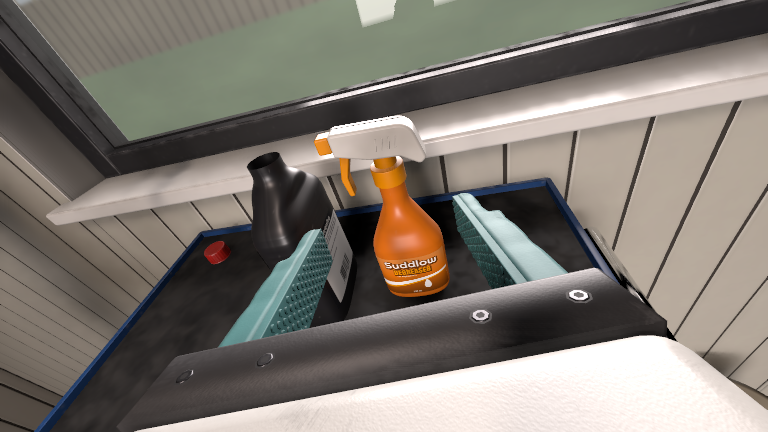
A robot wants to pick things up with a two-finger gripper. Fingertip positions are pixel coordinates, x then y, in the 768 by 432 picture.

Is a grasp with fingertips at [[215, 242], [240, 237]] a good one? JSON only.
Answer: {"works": false, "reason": "misses"}

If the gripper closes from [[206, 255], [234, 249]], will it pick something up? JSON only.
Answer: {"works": true}

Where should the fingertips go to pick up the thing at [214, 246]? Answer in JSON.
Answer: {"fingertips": [[204, 265], [234, 244]]}

